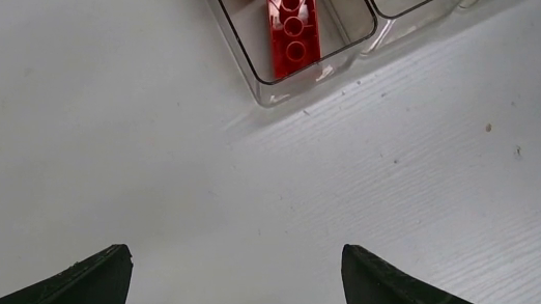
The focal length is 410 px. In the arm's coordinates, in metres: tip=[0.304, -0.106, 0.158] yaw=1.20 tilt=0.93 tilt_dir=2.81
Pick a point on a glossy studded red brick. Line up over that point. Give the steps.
Glossy studded red brick: pixel (292, 37)
Going straight down, the gripper lands at: (250, 238)
Error right in the picture ≈ 0.030 m
Error up in the picture ≈ 0.134 m
Picture right, in the arm's axes = (cos(yaw), sin(yaw)) = (cos(1.20), sin(1.20)) = (0.362, 0.932)
Picture up, in the arm's axes = (-sin(yaw), cos(yaw)) = (-0.932, 0.362)
Move = error right × picture right + error up × picture up = 0.030 × (0.362, 0.932) + 0.134 × (-0.932, 0.362) = (-0.114, 0.076) m
Goal = tip + move = (0.304, -0.106) + (-0.114, 0.076) = (0.190, -0.030) m
Distance to move = √((-0.114)² + 0.076²) = 0.137 m
Lined up before moving (within 0.02 m)? 0.137 ≥ 0.02, so no
